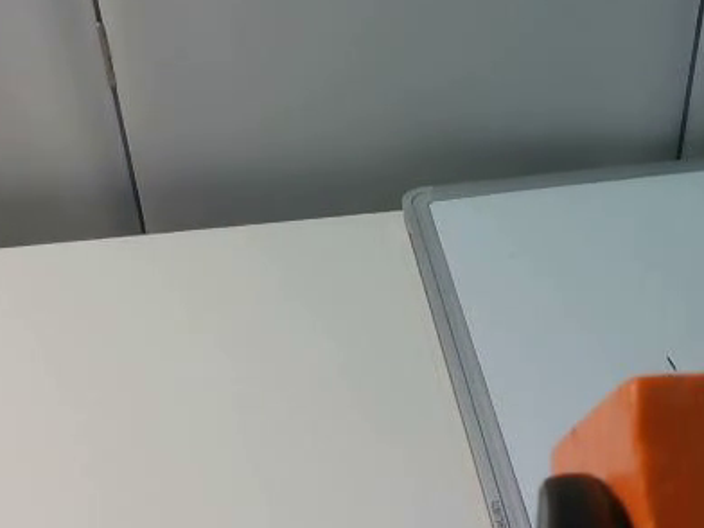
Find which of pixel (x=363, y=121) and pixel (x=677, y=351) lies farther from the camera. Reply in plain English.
Pixel (x=363, y=121) sits farther back.

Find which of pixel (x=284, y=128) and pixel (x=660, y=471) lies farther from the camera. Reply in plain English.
Pixel (x=284, y=128) sits farther back.

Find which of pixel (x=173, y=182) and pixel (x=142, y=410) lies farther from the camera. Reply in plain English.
Pixel (x=173, y=182) sits farther back.

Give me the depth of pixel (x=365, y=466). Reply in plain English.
Estimated at 0.581 m.

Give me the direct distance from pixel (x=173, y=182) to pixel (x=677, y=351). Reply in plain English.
roughly 0.384 m

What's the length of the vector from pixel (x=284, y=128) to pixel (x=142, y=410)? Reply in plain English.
Close to 0.248 m.

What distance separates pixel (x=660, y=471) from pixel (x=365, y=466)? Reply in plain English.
I get 0.487 m.

